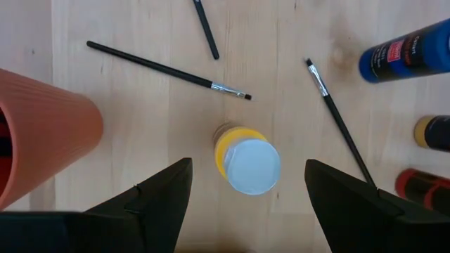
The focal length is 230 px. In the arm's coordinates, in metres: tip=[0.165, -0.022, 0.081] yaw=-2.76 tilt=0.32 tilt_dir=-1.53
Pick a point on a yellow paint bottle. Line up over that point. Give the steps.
Yellow paint bottle: pixel (245, 161)
Where the gripper would land: (248, 168)
Error right in the image ≈ -0.002 m
Error up in the image ≈ 0.004 m
Image right, in the arm's axes = (cos(yaw), sin(yaw)) = (cos(-2.76), sin(-2.76)) = (-0.928, -0.372)
Image up, in the arm's axes = (-sin(yaw), cos(yaw)) = (0.372, -0.928)
Move = error right * image right + error up * image up = -0.002 * (-0.928, -0.372) + 0.004 * (0.372, -0.928) = (0.003, -0.003) m
Goal = tip + move = (0.165, -0.022) + (0.003, -0.003) = (0.168, -0.025) m
Distance to move = sqrt(0.003^2 + (-0.003)^2) = 0.004 m
Lined up to begin with (within 0.02 m)? 0.004 < 0.02, so yes
